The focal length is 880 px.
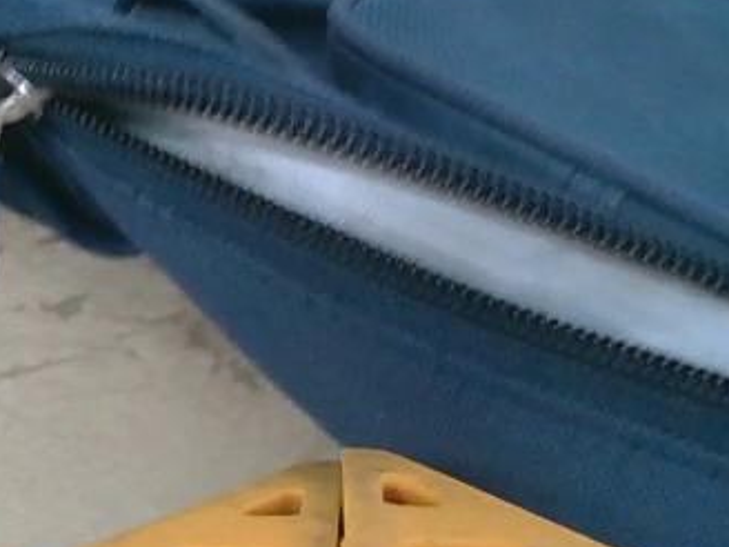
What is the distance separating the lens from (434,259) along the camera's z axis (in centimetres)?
10.3

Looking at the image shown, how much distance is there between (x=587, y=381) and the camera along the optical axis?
0.106 metres

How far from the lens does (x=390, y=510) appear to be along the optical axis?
0.080 meters

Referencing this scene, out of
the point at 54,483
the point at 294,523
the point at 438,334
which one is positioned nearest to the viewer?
the point at 294,523

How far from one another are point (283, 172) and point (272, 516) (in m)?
0.040

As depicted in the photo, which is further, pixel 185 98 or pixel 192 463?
pixel 192 463

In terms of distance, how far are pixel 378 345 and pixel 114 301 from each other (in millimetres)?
159

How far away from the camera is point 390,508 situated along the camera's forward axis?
0.266 ft

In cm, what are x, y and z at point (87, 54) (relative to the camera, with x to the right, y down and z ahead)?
(-3.2, -2.5, 9.8)

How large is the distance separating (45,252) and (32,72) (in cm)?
16.6

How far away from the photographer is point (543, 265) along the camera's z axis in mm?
101

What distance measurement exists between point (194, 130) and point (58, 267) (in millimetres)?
171

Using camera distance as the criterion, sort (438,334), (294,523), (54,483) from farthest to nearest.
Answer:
(54,483)
(438,334)
(294,523)

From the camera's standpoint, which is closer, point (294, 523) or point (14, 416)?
point (294, 523)

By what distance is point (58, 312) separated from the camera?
0.247 m

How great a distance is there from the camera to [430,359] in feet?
0.361

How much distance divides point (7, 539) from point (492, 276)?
0.151m

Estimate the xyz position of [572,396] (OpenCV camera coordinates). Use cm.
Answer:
(2.5, 1.4, 10.7)

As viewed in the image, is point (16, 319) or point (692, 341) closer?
point (692, 341)

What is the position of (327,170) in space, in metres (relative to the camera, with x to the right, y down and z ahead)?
(-0.004, -0.012, 0.100)

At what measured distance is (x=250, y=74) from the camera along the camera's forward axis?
96mm

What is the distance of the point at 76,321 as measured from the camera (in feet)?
0.805

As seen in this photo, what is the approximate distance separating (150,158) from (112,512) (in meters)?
0.131
